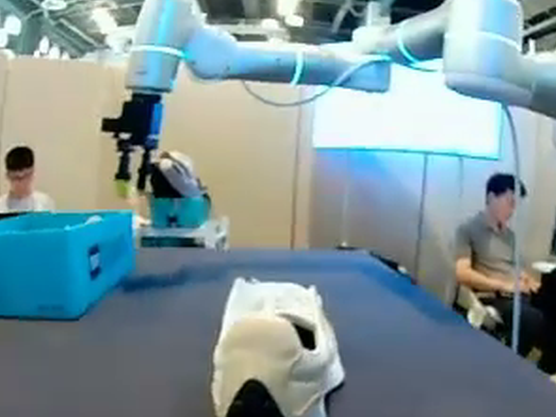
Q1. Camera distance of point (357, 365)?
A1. Point (357, 365) sits about 0.43 metres away.

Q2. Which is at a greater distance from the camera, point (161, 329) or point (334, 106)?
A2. Looks like point (334, 106).

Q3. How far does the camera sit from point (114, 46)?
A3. Point (114, 46) sits about 5.08 metres away.

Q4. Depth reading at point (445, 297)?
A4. Estimated at 2.19 metres.

